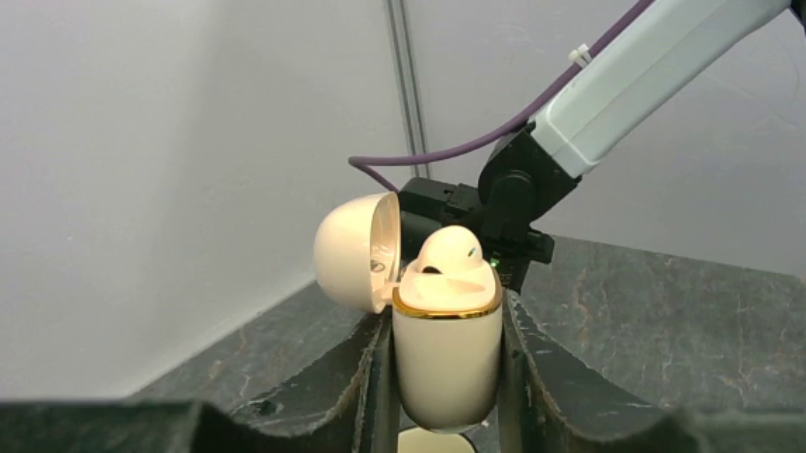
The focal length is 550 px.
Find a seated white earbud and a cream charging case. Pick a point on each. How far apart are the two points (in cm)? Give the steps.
Seated white earbud: at (452, 251), depth ≈ 12.3 cm
Cream charging case: at (445, 297), depth ≈ 10.6 cm
Offset across the image ≈ 0.9 cm
Depth offset = 12.3 - 10.6 = 1.7 cm
Distance = sqrt(offset across the image^2 + depth offset^2) = sqrt(0.9^2 + 1.7^2) = 1.9 cm
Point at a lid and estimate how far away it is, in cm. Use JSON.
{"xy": [357, 237], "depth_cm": 10.5}
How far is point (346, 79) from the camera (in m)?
0.902
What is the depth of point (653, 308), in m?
0.686
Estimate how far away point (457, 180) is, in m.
1.037
